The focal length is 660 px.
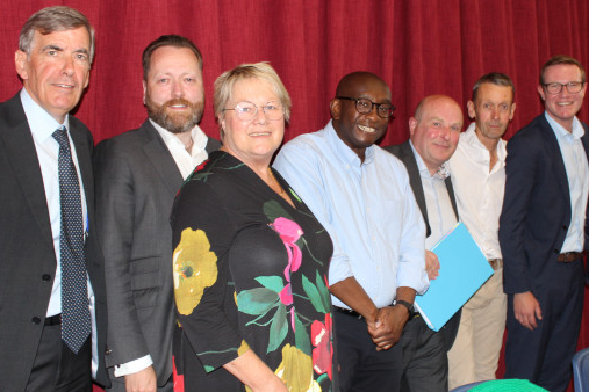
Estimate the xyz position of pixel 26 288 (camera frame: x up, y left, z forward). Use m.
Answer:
(-0.27, 0.78, 1.97)

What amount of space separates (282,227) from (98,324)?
710mm

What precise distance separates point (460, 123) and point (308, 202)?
1024 mm

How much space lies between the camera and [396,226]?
108 inches

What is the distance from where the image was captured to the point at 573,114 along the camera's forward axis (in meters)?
3.62

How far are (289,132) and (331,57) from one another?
1.61 feet

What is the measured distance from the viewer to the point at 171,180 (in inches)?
90.9

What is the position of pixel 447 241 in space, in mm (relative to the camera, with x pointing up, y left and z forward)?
(-209, -699, 3001)

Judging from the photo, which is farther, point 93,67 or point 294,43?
point 294,43

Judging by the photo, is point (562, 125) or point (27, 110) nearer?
point (27, 110)

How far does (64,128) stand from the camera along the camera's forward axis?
2.20 meters

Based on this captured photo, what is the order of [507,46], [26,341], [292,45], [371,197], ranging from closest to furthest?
[26,341] < [371,197] < [292,45] < [507,46]

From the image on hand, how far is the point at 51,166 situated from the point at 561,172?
2598 mm

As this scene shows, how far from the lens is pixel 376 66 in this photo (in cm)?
374

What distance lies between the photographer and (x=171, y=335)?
7.46 ft

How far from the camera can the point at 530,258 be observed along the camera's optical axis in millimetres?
3488

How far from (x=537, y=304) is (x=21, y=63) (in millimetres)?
2644

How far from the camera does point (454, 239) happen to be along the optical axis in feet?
9.87

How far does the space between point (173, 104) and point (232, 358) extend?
0.99m

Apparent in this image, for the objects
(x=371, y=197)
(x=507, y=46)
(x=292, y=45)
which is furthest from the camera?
(x=507, y=46)

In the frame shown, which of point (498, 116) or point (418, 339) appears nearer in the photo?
point (418, 339)

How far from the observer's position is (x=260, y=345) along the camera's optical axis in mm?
1905

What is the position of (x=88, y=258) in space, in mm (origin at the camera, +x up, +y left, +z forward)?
(-201, 664, 2175)
